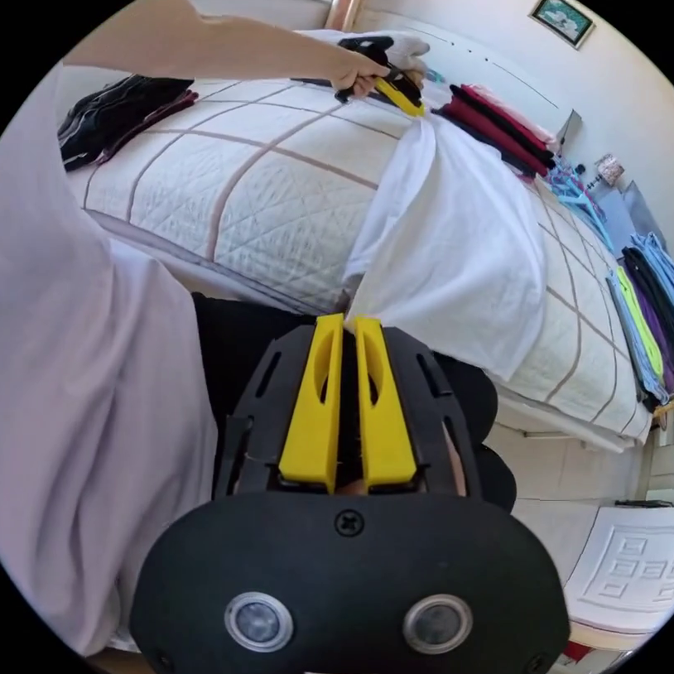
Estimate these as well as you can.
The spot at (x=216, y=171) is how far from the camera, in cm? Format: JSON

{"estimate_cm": 25.0}

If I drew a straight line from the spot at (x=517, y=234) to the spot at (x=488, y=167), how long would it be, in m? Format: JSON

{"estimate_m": 0.210}

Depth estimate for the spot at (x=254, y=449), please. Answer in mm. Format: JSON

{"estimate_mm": 64}

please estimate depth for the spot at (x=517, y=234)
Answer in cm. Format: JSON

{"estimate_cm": 27.2}

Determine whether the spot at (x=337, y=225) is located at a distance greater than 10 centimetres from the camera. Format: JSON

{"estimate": true}

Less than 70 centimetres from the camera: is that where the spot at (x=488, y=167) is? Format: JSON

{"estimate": true}

